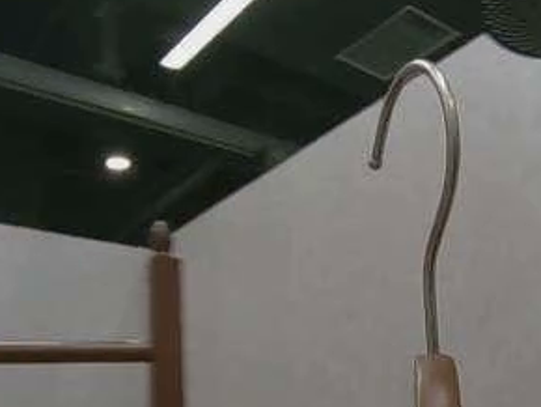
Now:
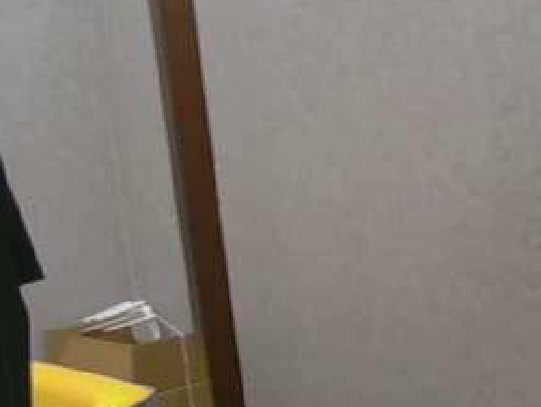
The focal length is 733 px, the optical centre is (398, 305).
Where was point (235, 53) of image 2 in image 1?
[302, 399]
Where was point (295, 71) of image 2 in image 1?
out of view
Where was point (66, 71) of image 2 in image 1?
hidden
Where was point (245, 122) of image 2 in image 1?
out of view
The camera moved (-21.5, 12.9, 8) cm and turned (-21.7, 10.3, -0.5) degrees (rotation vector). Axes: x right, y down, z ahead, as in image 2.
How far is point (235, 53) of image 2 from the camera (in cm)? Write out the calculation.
Match in image 1: (302, 399)
Lens distortion: small
With the camera's turn undone = (302, 399) rotated by (21.7, -10.3, 0.5) degrees = (158, 113)
Shift in x = 158 - 235 = -77 px
Pixels from centre = 158 - 398 = -240 px
Depth = (focal length × move right - pixels from centre × move ahead) / shift = (733 × (-21.5) - (-240) × 8) / (-77) = (-15759.5 - (-1920)) / (-77) = -13839.5 / (-77) = 179.7 cm
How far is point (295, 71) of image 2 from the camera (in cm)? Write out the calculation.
Match in image 1: out of view, so can't triangulate
Depth by eye ≈ 167.3 cm
